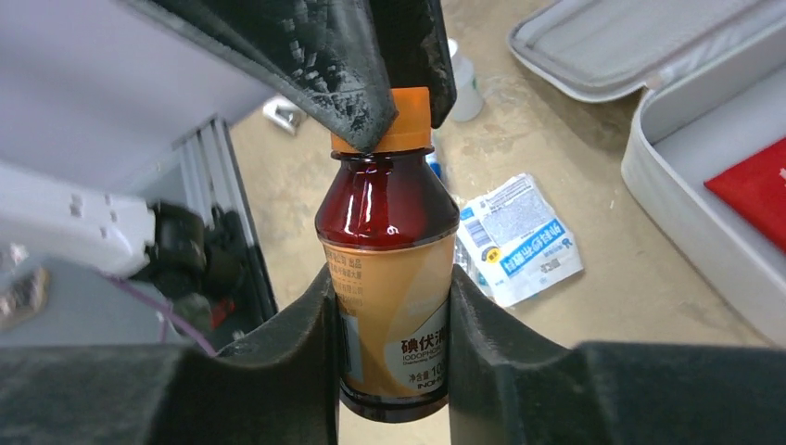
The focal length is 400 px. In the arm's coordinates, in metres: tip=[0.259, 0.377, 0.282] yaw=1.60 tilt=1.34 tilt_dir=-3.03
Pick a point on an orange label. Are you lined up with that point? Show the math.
Orange label: at (391, 285)
Where the gripper would land if it went straight down: (396, 270)
Gap right in the image ≈ 0.014 m
Gap up in the image ≈ -0.018 m
Image right, in the arm's axes = (cos(yaw), sin(yaw)) = (cos(1.60), sin(1.60)) = (-0.029, 1.000)
Image up, in the arm's axes = (-sin(yaw), cos(yaw)) = (-1.000, -0.029)
Move = gap right × image right + gap up × image up = 0.014 × (-0.029, 1.000) + (-0.018) × (-1.000, -0.029) = (0.018, 0.015) m
Target = tip + move = (0.259, 0.377) + (0.018, 0.015) = (0.277, 0.392) m
Length of the move = √(0.018² + 0.015²) = 0.023 m
Lined up (within 0.02 m)? 0.023 ≥ 0.02, so no
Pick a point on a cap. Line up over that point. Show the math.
Cap: at (408, 134)
Where the gripper would land if it went straight down: (396, 270)
Gap right in the image ≈ 0.025 m
Gap up in the image ≈ 0.015 m
Image right, in the arm's axes = (cos(yaw), sin(yaw)) = (cos(1.60), sin(1.60)) = (-0.029, 1.000)
Image up, in the arm's axes = (-sin(yaw), cos(yaw)) = (-1.000, -0.029)
Move = gap right × image right + gap up × image up = 0.025 × (-0.029, 1.000) + 0.015 × (-1.000, -0.029) = (-0.016, 0.025) m
Target = tip + move = (0.259, 0.377) + (-0.016, 0.025) = (0.243, 0.402) m
Length of the move = √((-0.016)² + 0.025²) = 0.030 m
Lined up before moving (within 0.02 m)? 0.030 ≥ 0.02, so no
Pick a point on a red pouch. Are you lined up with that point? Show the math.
Red pouch: at (749, 185)
Where the gripper would land if it went straight down: (396, 270)
Gap right in the image ≈ 0.223 m
Gap up in the image ≈ 0.122 m
Image right, in the arm's axes = (cos(yaw), sin(yaw)) = (cos(1.60), sin(1.60)) = (-0.029, 1.000)
Image up, in the arm's axes = (-sin(yaw), cos(yaw)) = (-1.000, -0.029)
Move = gap right × image right + gap up × image up = 0.223 × (-0.029, 1.000) + 0.122 × (-1.000, -0.029) = (-0.128, 0.219) m
Target = tip + move = (0.259, 0.377) + (-0.128, 0.219) = (0.131, 0.596) m
Length of the move = √((-0.128)² + 0.219²) = 0.254 m
Lined up (within 0.02 m)? 0.254 ≥ 0.02, so no
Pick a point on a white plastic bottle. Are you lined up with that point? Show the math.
White plastic bottle: at (467, 107)
Where the gripper would land if it went straight down: (396, 270)
Gap right in the image ≈ -0.004 m
Gap up in the image ≈ 0.272 m
Image right, in the arm's axes = (cos(yaw), sin(yaw)) = (cos(1.60), sin(1.60)) = (-0.029, 1.000)
Image up, in the arm's axes = (-sin(yaw), cos(yaw)) = (-1.000, -0.029)
Move = gap right × image right + gap up × image up = -0.004 × (-0.029, 1.000) + 0.272 × (-1.000, -0.029) = (-0.272, -0.012) m
Target = tip + move = (0.259, 0.377) + (-0.272, -0.012) = (-0.013, 0.365) m
Length of the move = √((-0.272)² + (-0.012)²) = 0.272 m
Lined up (within 0.02 m)? 0.272 ≥ 0.02, so no
